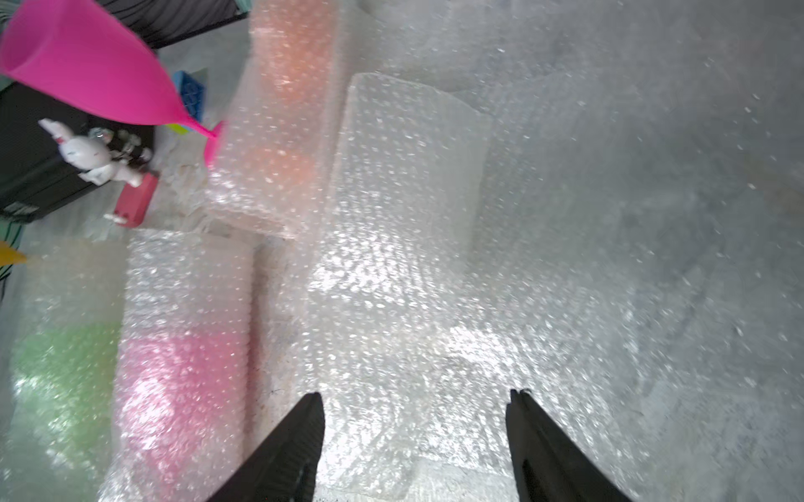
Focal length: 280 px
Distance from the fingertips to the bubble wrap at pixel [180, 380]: 236 mm.
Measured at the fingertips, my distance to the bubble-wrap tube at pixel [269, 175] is 208 mm.
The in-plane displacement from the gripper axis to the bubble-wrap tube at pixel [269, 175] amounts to 115 mm to the left and 35 mm up.
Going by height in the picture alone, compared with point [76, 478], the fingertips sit higher.
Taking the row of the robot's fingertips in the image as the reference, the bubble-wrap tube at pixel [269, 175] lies above it.
